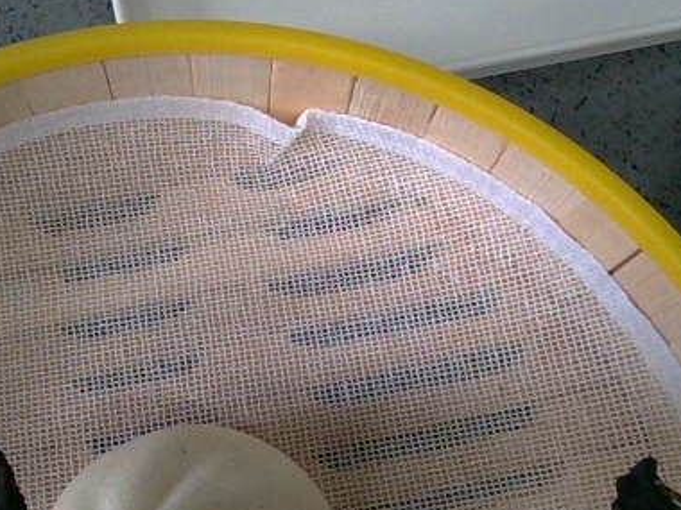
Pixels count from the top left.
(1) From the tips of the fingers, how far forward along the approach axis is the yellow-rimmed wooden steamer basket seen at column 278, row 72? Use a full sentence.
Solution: The along-axis distance from the fingertips to the yellow-rimmed wooden steamer basket seen at column 278, row 72 works out to 78 mm.
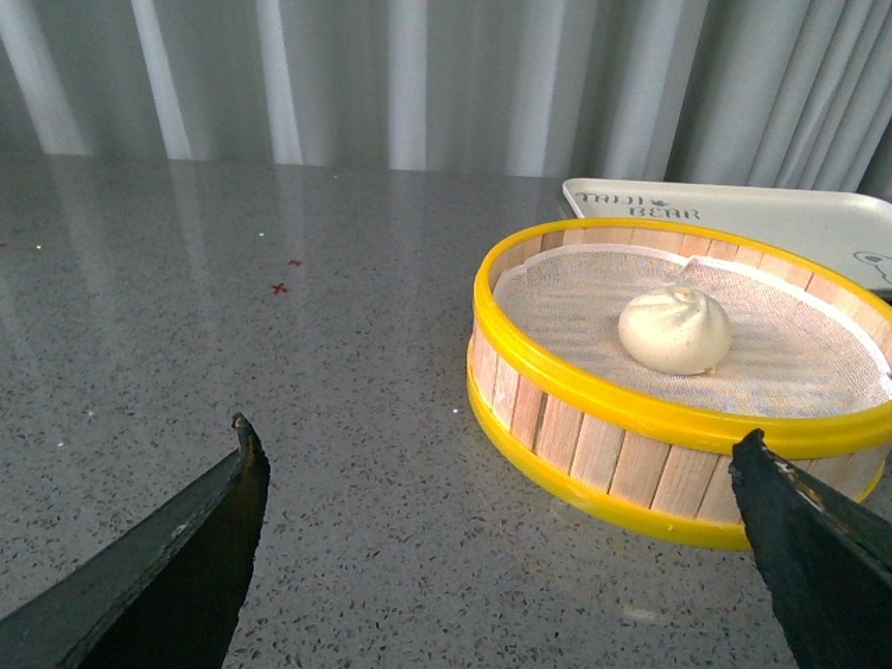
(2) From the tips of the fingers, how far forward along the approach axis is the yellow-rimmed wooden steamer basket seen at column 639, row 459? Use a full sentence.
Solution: The along-axis distance from the fingertips to the yellow-rimmed wooden steamer basket seen at column 639, row 459 works out to 92 mm.
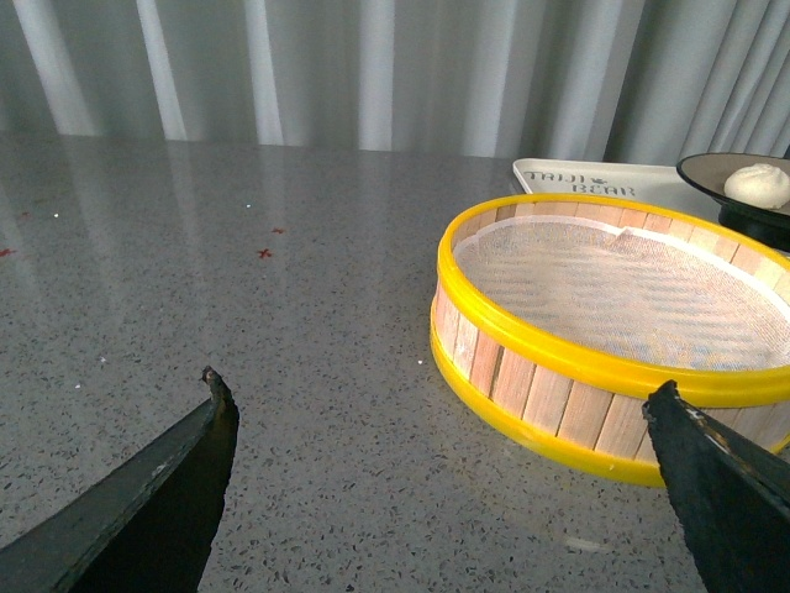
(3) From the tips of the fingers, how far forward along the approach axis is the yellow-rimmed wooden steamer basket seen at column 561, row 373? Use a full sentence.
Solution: The along-axis distance from the fingertips to the yellow-rimmed wooden steamer basket seen at column 561, row 373 works out to 99 mm.
